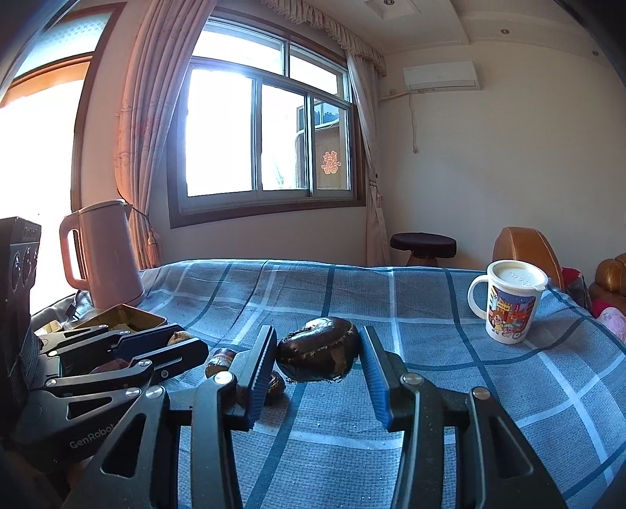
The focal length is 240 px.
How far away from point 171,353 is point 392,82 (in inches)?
116.27

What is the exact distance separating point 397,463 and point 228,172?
5.108ft

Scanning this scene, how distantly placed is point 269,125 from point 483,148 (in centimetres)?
189.9

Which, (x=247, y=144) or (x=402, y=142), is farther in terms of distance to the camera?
(x=402, y=142)

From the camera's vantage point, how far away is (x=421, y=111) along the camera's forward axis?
1899 mm

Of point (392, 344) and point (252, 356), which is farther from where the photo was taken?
point (392, 344)

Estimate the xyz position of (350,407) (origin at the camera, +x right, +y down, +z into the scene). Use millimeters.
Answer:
(32, 128, 195)

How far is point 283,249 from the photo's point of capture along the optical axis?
5.485 ft

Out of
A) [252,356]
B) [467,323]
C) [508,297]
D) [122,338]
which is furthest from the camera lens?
[467,323]

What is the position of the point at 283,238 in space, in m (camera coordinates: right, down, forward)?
(-0.222, -0.216, 1.657)

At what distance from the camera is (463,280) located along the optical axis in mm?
353

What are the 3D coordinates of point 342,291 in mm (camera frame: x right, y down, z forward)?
(44, 35, 388)

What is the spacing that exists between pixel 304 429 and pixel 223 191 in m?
1.448

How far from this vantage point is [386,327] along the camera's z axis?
0.324m

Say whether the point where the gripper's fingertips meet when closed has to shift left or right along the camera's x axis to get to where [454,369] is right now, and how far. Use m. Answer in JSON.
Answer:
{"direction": "right", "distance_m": 0.158}

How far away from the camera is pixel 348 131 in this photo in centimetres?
205.3

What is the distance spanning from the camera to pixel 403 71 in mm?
1745

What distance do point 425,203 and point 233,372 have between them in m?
2.498

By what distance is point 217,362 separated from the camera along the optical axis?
0.215 metres

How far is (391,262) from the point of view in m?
2.443

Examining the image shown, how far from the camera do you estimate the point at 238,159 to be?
4.512 feet

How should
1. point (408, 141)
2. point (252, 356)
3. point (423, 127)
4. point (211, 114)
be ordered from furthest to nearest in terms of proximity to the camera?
1. point (408, 141)
2. point (423, 127)
3. point (211, 114)
4. point (252, 356)

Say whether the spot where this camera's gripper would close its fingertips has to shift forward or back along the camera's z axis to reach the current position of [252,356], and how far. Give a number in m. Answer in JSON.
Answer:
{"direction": "back", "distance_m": 0.038}

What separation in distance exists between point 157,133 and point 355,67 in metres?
1.932

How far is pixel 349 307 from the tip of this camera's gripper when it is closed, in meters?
0.242

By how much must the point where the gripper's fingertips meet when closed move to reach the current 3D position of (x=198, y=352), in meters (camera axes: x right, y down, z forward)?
(-0.076, 0.016, 0.004)

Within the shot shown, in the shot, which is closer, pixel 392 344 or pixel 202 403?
pixel 202 403
